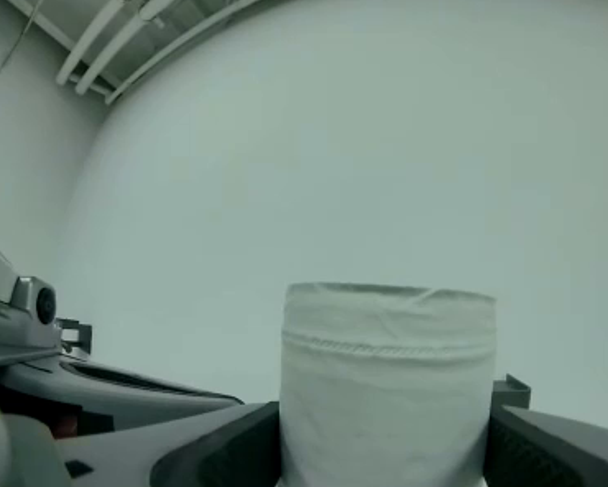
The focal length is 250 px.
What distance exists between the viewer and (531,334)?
0.694ft

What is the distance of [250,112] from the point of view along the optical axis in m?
0.659

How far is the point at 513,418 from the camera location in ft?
0.139

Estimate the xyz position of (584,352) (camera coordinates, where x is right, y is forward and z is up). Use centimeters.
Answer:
(34.8, 16.3, -13.0)

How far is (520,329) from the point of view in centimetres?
22.1

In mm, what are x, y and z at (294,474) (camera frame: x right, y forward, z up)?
(-8, 61, -72)

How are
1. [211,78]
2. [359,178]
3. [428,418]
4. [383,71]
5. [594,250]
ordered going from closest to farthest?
1. [428,418]
2. [594,250]
3. [359,178]
4. [383,71]
5. [211,78]

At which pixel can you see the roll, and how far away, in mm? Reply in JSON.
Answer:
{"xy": [386, 428], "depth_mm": 47}

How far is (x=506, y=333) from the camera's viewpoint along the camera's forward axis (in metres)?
0.229

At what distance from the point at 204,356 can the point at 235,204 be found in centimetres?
30.4

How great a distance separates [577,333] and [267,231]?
0.520 meters

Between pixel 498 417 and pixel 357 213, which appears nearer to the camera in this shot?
pixel 498 417

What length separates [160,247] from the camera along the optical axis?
64.3cm

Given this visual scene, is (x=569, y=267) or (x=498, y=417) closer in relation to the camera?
(x=498, y=417)

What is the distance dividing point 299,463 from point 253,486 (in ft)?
0.051

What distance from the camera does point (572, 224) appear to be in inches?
8.79

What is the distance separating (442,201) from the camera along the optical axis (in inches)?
13.13

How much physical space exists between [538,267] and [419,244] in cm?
17.3
